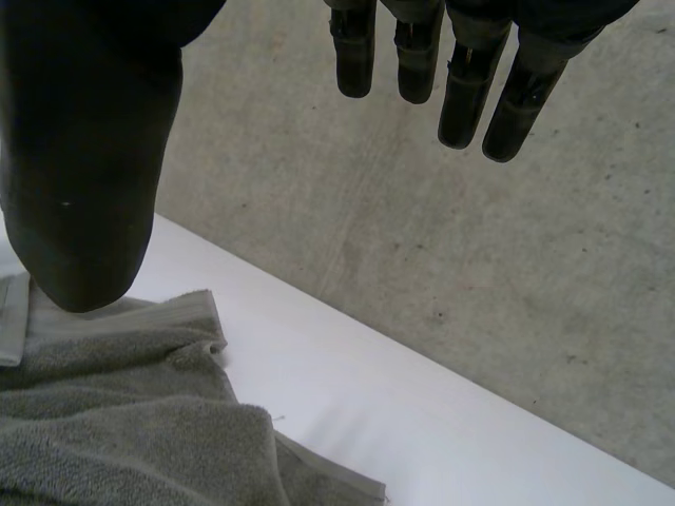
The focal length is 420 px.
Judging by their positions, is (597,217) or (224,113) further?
(224,113)

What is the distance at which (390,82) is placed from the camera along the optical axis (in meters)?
0.684

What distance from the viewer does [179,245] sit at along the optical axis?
30.40 inches

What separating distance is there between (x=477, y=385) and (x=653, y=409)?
0.781ft

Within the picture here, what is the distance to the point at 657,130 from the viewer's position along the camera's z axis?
55.4 centimetres

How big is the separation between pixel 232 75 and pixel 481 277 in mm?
589

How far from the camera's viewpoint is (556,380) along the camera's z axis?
62.9cm

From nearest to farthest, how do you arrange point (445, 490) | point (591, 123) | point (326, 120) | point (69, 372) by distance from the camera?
1. point (69, 372)
2. point (445, 490)
3. point (591, 123)
4. point (326, 120)

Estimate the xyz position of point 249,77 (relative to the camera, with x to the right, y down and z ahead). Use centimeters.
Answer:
(-15.9, -32.6, 78.3)

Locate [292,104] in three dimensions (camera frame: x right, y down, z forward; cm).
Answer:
(-7.5, -26.3, 75.5)

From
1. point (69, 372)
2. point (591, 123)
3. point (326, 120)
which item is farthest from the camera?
point (326, 120)

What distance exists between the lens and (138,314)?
43.9 cm

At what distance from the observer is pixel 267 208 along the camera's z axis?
0.793 metres

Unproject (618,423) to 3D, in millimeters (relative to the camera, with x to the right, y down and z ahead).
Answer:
(417, 255, 602)

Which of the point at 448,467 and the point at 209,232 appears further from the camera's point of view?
the point at 209,232

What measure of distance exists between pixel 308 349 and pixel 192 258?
292 millimetres

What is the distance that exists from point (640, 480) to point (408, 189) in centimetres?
53.1

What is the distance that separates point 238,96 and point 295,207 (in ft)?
0.802

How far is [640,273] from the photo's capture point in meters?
0.576

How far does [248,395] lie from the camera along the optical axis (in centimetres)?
44.2

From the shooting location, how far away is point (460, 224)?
663 millimetres

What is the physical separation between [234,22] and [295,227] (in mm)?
408
